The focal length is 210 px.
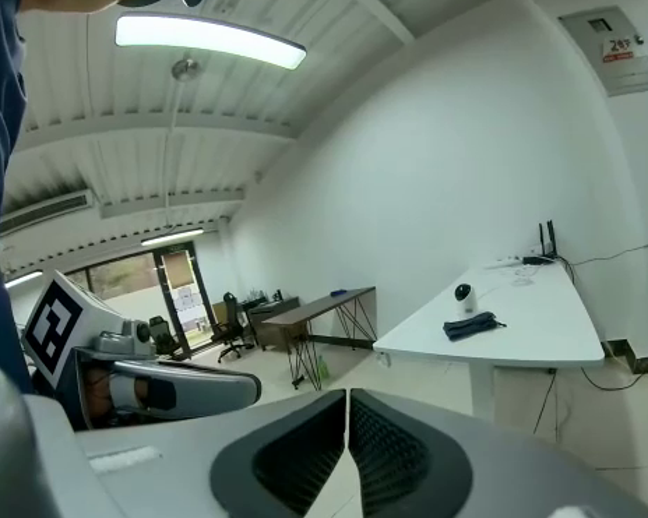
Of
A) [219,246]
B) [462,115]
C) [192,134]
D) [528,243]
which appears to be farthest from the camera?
[219,246]

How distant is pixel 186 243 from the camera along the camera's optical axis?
4467mm

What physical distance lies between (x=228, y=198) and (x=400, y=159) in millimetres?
3068

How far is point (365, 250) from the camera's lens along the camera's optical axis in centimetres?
199.1

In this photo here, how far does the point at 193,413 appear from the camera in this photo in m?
0.102

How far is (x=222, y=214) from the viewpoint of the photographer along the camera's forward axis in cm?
452.5

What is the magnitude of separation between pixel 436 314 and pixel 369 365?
1373 millimetres

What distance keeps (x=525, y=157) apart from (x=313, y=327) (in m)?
2.890

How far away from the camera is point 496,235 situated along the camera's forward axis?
3.686 feet

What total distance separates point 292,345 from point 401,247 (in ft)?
7.066

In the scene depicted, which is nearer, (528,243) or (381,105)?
(528,243)

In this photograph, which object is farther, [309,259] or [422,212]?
[309,259]

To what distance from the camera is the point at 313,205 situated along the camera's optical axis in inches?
95.64

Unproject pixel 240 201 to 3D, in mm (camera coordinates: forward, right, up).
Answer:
(3816, -1528, 1064)

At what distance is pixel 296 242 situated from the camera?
9.169ft

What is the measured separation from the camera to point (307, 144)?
92.49 inches

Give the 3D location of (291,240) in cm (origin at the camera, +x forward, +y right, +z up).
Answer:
(289.0, -44.6, 24.9)

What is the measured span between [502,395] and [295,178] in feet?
9.491

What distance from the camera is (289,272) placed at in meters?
3.067

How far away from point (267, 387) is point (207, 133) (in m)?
2.613

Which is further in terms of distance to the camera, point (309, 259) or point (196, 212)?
point (196, 212)

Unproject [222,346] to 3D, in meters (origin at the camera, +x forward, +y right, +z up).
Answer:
(3.933, -2.117, -1.736)

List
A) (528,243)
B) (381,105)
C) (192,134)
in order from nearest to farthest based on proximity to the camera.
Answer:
(528,243) < (381,105) < (192,134)
